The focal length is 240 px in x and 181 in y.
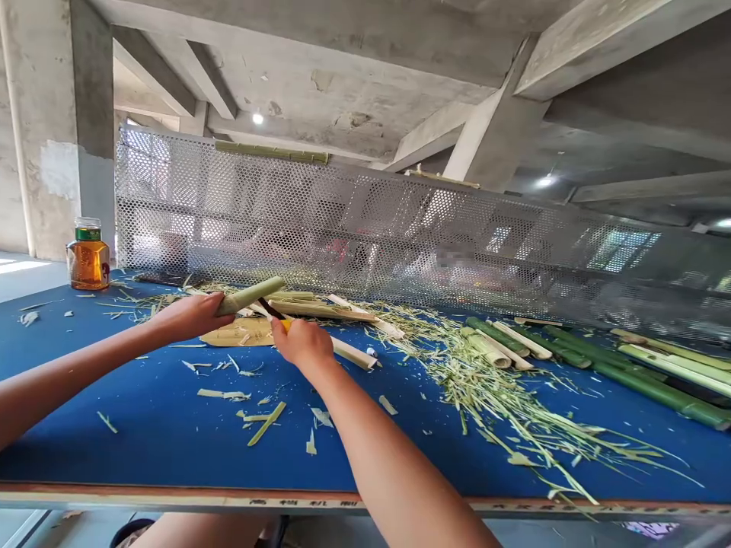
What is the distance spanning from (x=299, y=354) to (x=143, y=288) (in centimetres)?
50.6

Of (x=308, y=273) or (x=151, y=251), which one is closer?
(x=151, y=251)

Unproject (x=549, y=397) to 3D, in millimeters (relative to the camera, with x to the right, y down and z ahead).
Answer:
(308, 285, 510)

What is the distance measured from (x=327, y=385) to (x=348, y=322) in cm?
32.2

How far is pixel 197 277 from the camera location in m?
0.639

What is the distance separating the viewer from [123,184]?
0.516m

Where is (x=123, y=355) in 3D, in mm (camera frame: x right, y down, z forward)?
(-251, 115, 204)

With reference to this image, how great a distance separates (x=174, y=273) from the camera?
2.049 feet

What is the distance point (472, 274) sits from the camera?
5.512ft

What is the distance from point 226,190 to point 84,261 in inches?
15.79

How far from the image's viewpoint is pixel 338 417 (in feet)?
0.840

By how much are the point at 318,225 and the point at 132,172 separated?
1.924 feet

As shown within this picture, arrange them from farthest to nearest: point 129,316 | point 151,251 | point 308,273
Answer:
point 308,273
point 151,251
point 129,316

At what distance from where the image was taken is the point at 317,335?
0.346 m

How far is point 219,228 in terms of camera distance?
639 millimetres

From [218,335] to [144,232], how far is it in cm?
51.2

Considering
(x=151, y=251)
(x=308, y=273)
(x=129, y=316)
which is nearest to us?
(x=129, y=316)

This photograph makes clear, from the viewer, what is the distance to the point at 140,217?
1.812ft

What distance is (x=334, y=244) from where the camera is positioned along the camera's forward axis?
101.6 centimetres

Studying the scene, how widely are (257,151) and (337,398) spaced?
28.22 inches

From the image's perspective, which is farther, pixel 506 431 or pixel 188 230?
pixel 188 230

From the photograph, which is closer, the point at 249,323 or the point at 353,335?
the point at 249,323

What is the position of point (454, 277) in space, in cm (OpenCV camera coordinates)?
(49.1, 2.7, 155.2)
